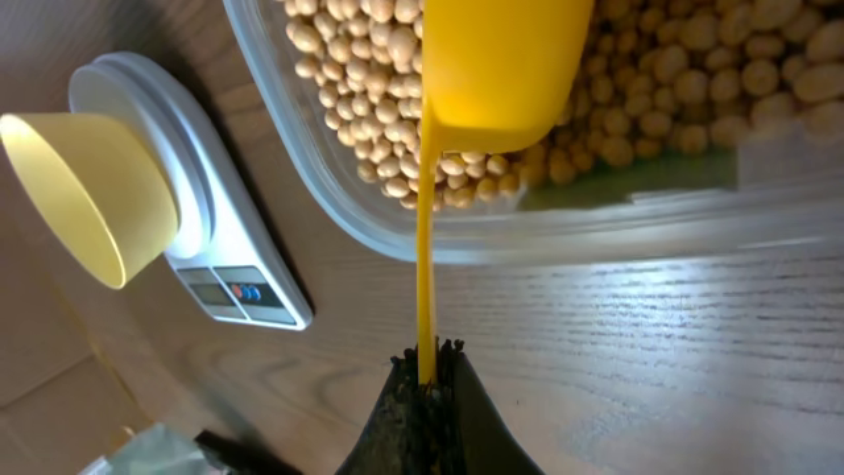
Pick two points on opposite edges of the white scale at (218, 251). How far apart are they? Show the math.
Real size ~ 21.6 cm
Edge pixels: (102, 55), (276, 327)
Size in pixels = sqrt((276 - 102)**2 + (327 - 55)**2) = 323 px
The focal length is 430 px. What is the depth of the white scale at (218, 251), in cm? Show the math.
Distance = focal length * real size / size in pixels = 430 * 21.6 / 323 = 28.8 cm
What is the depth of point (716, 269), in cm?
15.1
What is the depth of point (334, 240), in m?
0.267
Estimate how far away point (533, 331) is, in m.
0.212
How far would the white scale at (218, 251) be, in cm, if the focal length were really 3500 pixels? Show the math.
Distance = focal length * real size / size in pixels = 3500 * 21.6 / 323 = 234.1 cm
